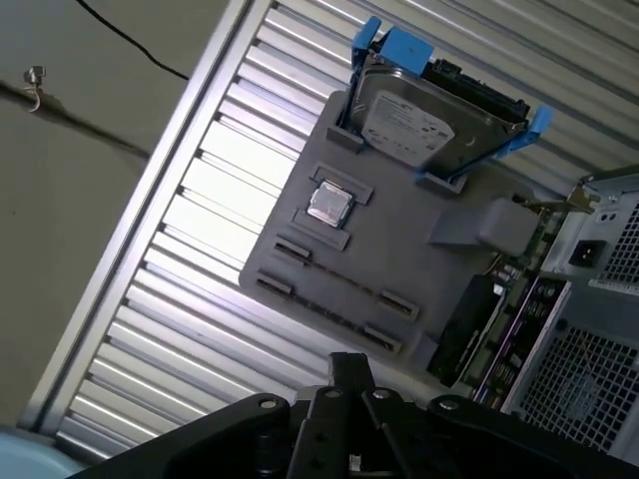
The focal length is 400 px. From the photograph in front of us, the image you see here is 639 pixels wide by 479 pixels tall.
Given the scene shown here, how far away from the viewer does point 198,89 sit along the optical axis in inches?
14.56

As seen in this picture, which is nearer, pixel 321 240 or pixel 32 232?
pixel 321 240

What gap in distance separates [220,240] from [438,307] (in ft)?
0.707

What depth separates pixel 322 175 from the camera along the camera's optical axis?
36.0cm

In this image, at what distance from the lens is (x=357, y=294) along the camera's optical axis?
368mm

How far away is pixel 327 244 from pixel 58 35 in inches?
50.41

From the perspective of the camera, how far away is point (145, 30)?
3.809ft

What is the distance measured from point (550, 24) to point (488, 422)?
41.8 cm

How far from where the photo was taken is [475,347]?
0.300m

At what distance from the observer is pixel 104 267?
371 millimetres

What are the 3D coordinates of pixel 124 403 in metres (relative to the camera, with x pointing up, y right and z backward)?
(-0.154, -0.188, -0.375)

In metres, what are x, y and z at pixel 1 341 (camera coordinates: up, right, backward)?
(-0.299, -0.969, -1.188)

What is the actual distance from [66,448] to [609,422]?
449 mm

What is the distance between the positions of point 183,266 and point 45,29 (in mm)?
1237

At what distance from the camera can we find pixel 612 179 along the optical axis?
1.100ft

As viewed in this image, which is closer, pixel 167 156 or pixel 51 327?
pixel 167 156

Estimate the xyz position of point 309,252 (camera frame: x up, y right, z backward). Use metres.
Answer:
(-0.008, -0.010, -0.348)

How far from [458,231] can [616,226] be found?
0.147m

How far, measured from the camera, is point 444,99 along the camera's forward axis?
0.226 m

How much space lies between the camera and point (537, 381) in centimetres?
30.4

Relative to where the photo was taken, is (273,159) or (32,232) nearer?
(273,159)
